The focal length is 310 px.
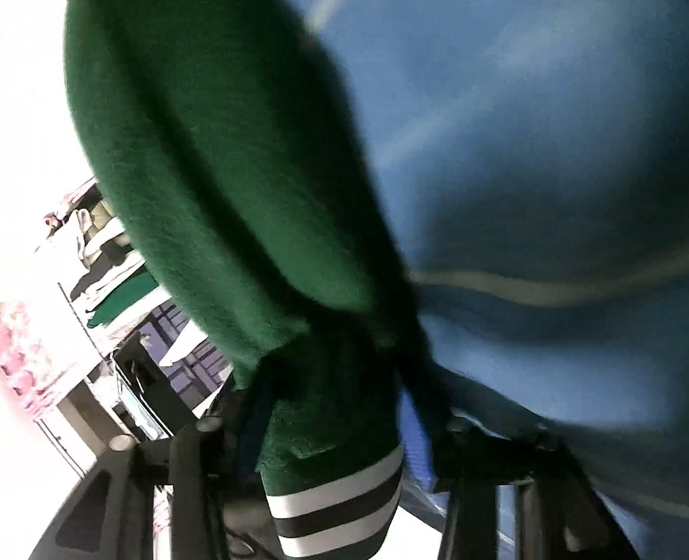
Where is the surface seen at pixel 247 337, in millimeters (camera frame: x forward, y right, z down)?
(110, -37, 21)

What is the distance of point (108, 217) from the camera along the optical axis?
4.927 feet

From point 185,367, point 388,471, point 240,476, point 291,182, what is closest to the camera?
point 240,476

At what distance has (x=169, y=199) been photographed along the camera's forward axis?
0.269 feet

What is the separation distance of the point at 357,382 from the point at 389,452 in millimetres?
39

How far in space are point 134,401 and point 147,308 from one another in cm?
199.5

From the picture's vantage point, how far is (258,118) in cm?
7.0

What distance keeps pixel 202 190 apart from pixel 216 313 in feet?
0.147

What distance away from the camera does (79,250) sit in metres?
1.477

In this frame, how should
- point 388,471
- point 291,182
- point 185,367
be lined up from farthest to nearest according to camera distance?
1. point 185,367
2. point 388,471
3. point 291,182

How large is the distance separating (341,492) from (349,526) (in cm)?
2.0

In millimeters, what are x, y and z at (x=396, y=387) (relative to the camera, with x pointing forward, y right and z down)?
(121, 22, 45)

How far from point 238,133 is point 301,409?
0.095 m

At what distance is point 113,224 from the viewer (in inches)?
59.58

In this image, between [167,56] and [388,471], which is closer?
[167,56]

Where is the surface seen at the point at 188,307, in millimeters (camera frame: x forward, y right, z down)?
(102, -57, 10)

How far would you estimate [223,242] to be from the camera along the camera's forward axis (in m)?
0.088

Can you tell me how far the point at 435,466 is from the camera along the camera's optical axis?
0.200 feet

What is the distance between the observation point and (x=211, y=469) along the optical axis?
0.189ft

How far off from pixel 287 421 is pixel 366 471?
41 millimetres

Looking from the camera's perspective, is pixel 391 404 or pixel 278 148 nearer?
pixel 278 148

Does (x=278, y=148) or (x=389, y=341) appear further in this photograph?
(x=389, y=341)

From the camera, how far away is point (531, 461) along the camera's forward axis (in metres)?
0.059
